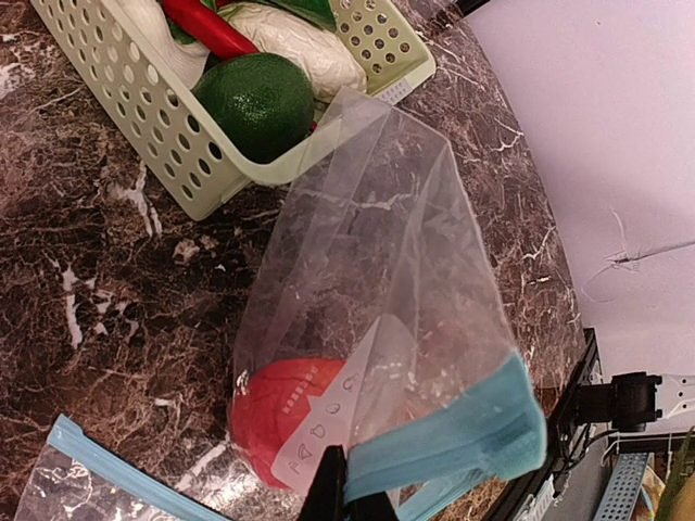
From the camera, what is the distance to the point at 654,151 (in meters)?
0.473

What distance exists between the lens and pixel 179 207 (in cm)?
19.6

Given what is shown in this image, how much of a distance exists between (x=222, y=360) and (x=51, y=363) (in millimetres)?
92

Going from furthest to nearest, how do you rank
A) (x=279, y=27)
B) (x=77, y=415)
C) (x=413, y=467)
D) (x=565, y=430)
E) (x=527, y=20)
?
(x=527, y=20)
(x=565, y=430)
(x=279, y=27)
(x=77, y=415)
(x=413, y=467)

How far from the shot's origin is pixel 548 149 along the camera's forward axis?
0.625m

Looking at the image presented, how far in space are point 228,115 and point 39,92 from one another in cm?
12.3

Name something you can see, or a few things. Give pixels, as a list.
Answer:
- bag (369,272)

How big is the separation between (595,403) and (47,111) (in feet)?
2.261

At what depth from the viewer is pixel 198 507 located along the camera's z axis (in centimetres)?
15.8

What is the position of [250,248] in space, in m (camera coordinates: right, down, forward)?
(-0.052, -0.008, 0.218)

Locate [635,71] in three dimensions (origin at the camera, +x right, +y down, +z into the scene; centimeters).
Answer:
(53.0, -34.0, 45.3)

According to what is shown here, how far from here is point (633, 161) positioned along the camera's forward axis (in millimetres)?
508

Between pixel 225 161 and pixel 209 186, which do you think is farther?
pixel 209 186

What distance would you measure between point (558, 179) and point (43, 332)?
77.5cm

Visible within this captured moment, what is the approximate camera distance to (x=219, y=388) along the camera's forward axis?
188mm

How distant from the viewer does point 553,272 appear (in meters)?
0.523

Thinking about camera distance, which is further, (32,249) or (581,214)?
(581,214)

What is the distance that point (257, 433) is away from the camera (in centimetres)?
14.5
